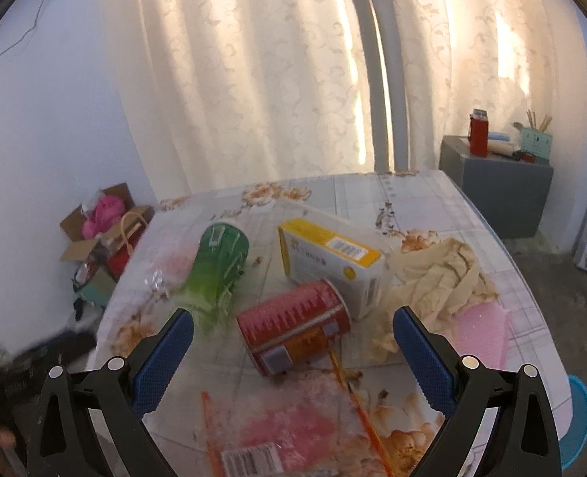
deeper of the yellow-and-white box at (328, 256) and the surface at (176, 184): surface at (176, 184)
distance from camera to the worktop at (415, 196) (centimetres): 41.2
nearer to lens (the pink sheet at (482, 333) / the surface at (371, 168)): pink sheet at (482, 333)
camera range to the surface at (195, 416) (centimetres): 17.7
distance from camera to the surface at (185, 286) (centimetres): 23.8
the pink sheet at (482, 333) to the yellow-and-white box at (328, 256) straight line (centimetres): 16.5
which nearer the surface at (490, 273) or the surface at (341, 320): surface at (341, 320)
camera depth of the surface at (100, 129) (centimetres): 87.9
